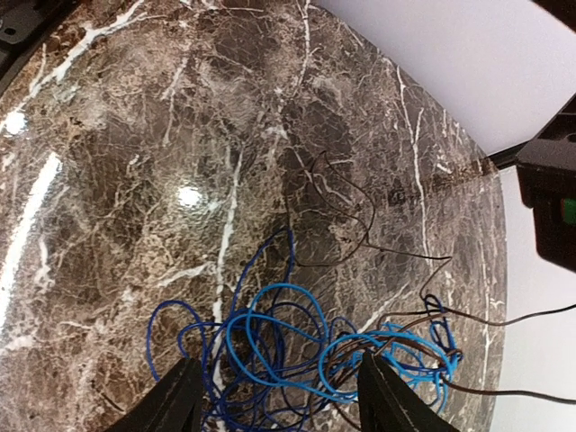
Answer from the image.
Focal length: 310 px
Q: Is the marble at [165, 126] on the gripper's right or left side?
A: Left
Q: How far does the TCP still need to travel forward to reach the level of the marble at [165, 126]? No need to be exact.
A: 0.14 meters
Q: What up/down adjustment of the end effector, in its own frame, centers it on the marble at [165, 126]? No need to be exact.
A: Up by 0.06 meters
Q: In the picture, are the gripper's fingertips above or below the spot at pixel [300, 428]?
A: Above
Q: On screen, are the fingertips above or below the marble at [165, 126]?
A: Below
